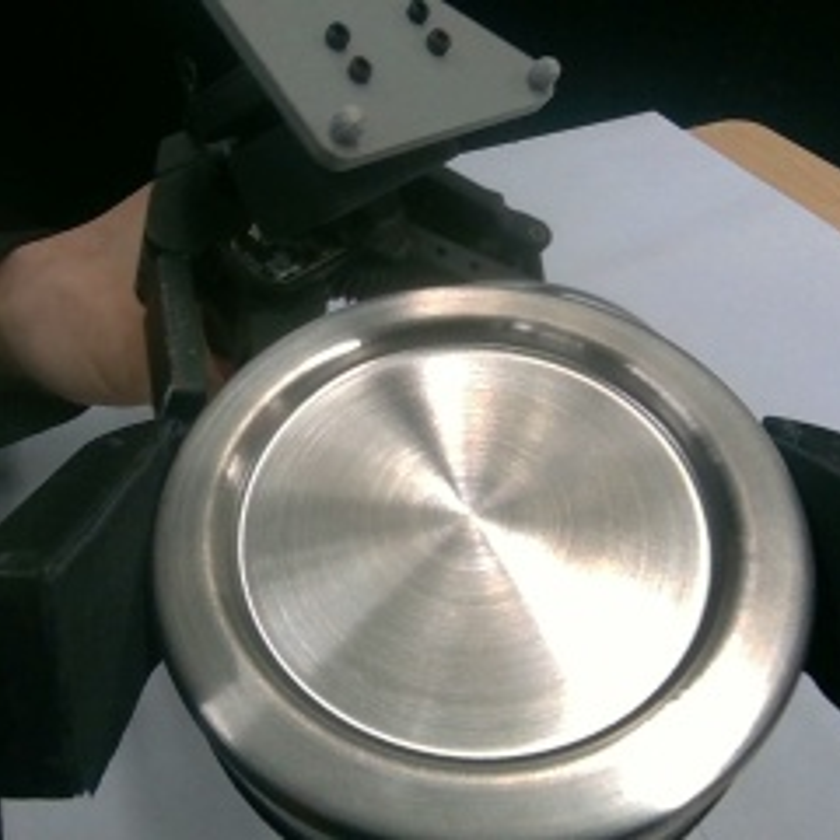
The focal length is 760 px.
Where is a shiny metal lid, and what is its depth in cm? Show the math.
Position in the image: (484, 561)
Endpoints: (155, 561), (806, 561)
Size in pixels = 806 - 155 = 651 px
True size ~ 6.3 cm
Distance = focal length * true size / size in pixels = 760 * 6.3 / 651 = 7.4 cm
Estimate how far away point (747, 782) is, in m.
0.244
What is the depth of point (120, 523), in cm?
7.3
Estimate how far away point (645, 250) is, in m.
0.453
